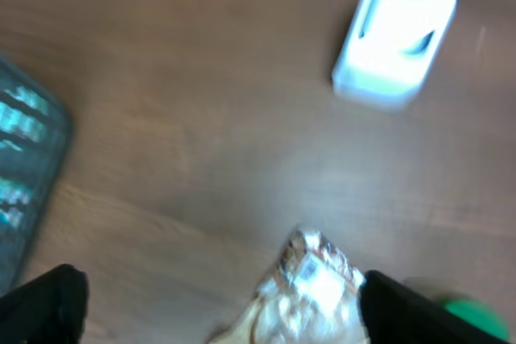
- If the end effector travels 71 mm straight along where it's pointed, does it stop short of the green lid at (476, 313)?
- yes
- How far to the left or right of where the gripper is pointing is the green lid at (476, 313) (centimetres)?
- right: 23.4 cm
